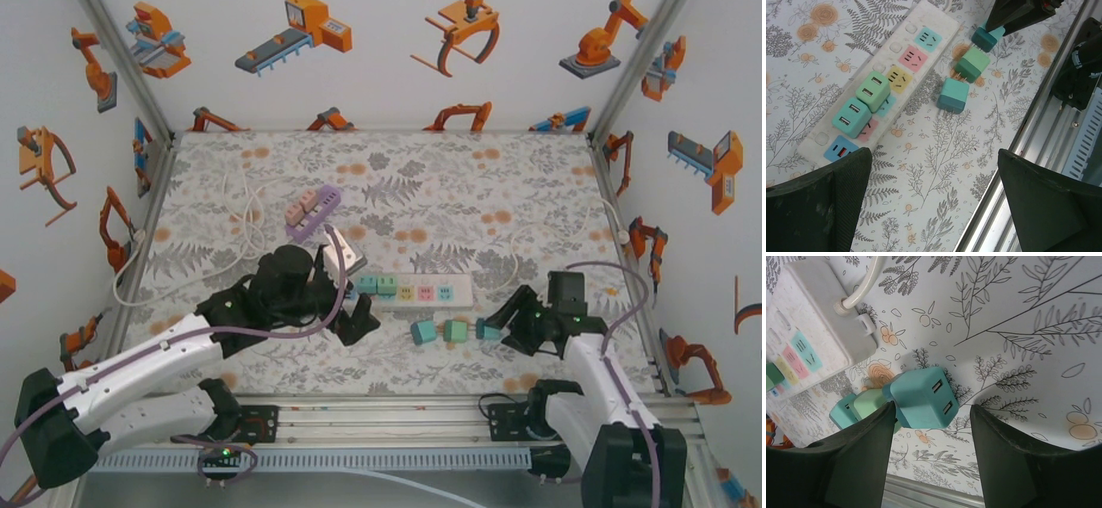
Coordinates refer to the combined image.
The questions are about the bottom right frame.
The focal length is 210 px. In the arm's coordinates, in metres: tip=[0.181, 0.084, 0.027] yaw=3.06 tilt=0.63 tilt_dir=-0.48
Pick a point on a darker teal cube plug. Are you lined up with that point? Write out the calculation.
Darker teal cube plug: at (921, 396)
Spot straight below the gripper: (932, 407)
Offset right in the picture ≈ -0.002 m
Offset up in the picture ≈ 0.016 m
Picture right, in the arm's axes = (cos(yaw), sin(yaw)) = (cos(3.06), sin(3.06)) = (-0.997, 0.082)
Picture up, in the arm's axes = (-sin(yaw), cos(yaw)) = (-0.082, -0.997)
Move = offset right × picture right + offset up × picture up = -0.002 × (-0.997, 0.082) + 0.016 × (-0.082, -0.997) = (0.001, -0.016) m
Target = tip + move = (0.181, 0.084) + (0.001, -0.016) = (0.182, 0.068) m
Distance to move = √(0.001² + (-0.016)²) = 0.016 m
Lined up (within 0.02 m)? 0.016 < 0.02, so yes
